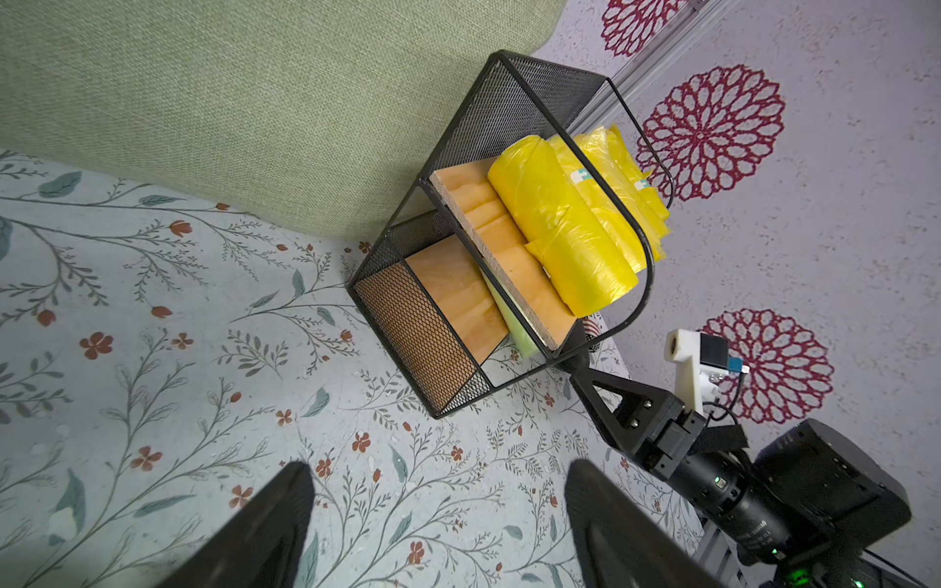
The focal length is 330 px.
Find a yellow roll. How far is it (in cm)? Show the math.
Location: (570, 243)
Endpoints: (506, 149), (609, 304)
Apparent size = sqrt((609 - 506)^2 + (304 - 149)^2) = 186 px
Actual size ≈ 13.0 cm
Distance from the camera = focal length * actual size / apparent size = 330 * 13.0 / 186 = 23.1 cm
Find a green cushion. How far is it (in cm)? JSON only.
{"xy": [282, 109], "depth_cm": 21.3}
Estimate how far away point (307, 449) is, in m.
0.260
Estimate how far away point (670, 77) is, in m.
0.608
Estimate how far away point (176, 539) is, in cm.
20.0
